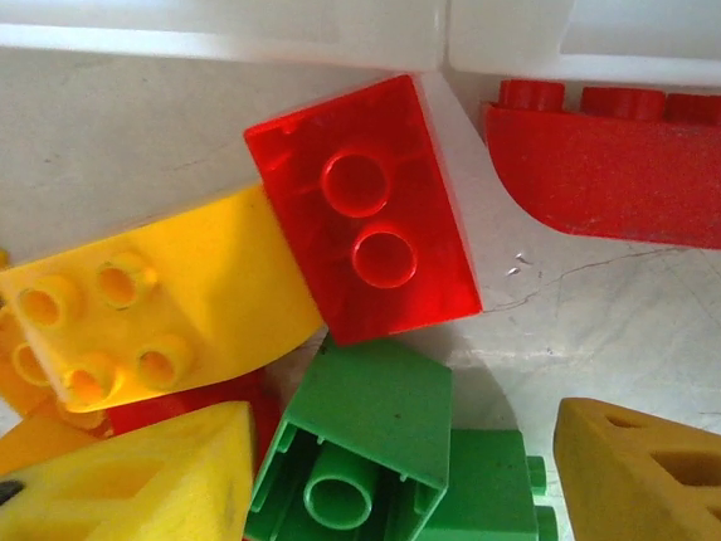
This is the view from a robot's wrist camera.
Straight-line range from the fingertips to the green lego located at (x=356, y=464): 11 mm.
